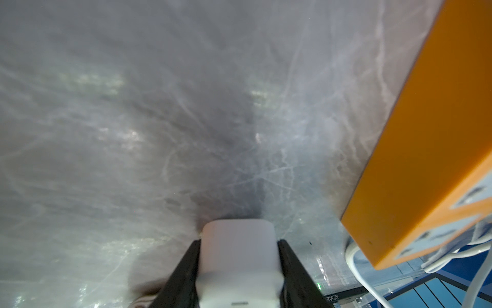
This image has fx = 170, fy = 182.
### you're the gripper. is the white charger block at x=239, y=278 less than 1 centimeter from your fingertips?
nope

